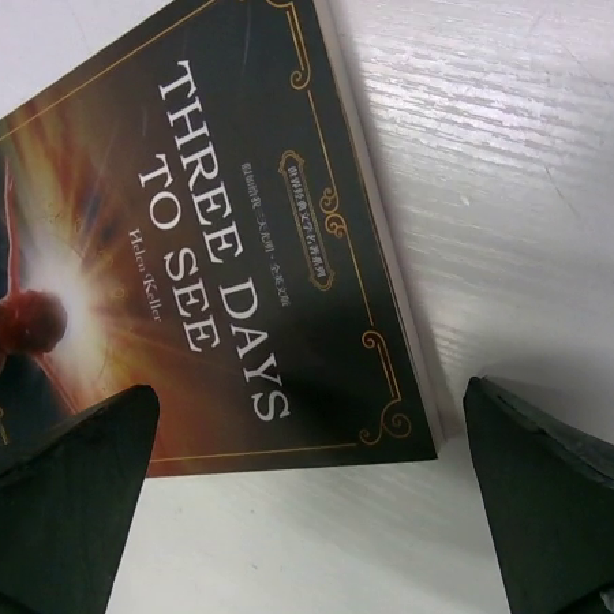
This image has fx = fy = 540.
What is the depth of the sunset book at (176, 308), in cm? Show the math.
True span ≈ 14.0 cm
Edge pixels: (106, 48), (220, 471)
Span in the image = √((220 − 106)² + (471 − 48)²) = 438 px
Depth = focal length × true span ÷ span in the image = 540 × 14.0 ÷ 438 = 17.3 cm
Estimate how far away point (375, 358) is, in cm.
14.7
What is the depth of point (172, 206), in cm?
16.6
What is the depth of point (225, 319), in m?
0.167
